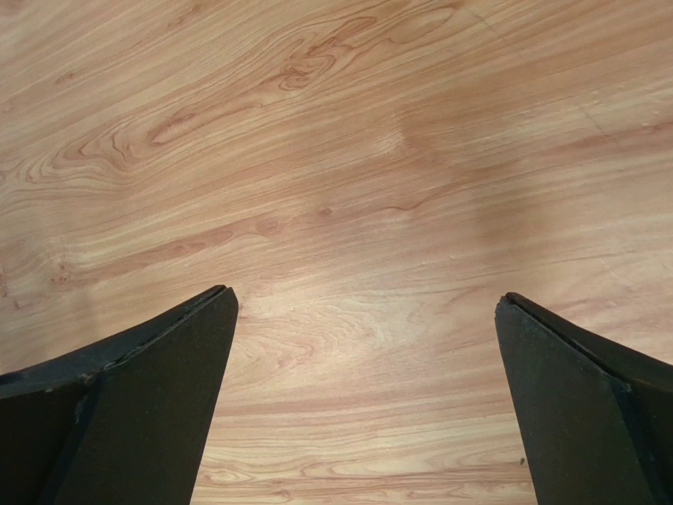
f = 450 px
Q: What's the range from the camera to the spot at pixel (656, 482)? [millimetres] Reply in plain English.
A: Close to 65 mm.
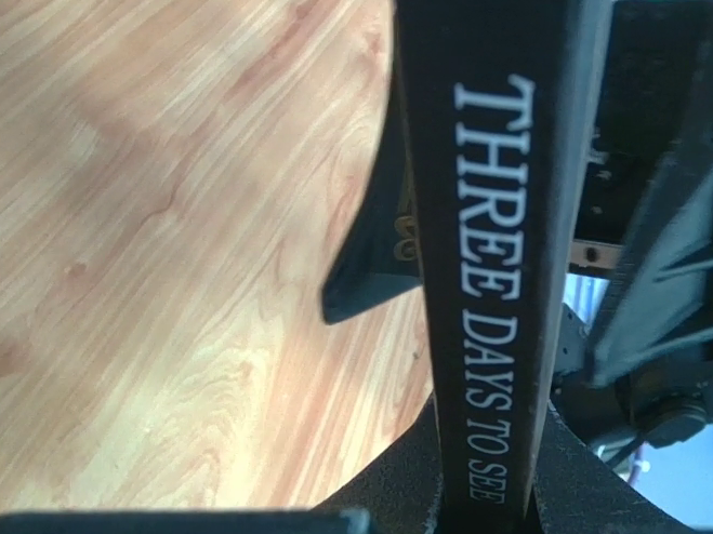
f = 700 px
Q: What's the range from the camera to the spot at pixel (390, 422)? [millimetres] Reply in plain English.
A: Close to 425 mm.
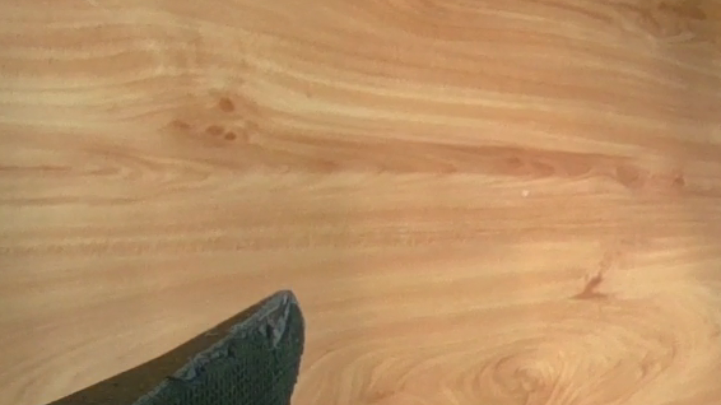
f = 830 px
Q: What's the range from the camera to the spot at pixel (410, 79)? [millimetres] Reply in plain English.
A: Close to 357 mm.
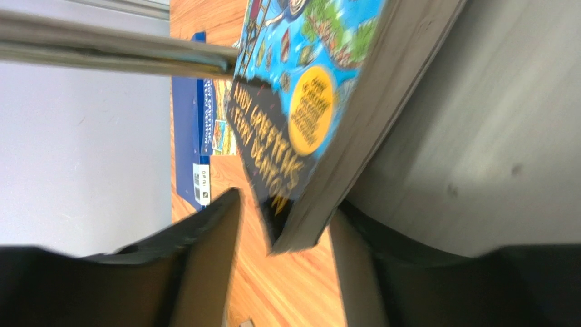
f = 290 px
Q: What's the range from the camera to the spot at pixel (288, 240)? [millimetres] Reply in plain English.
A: Close to 123 mm.
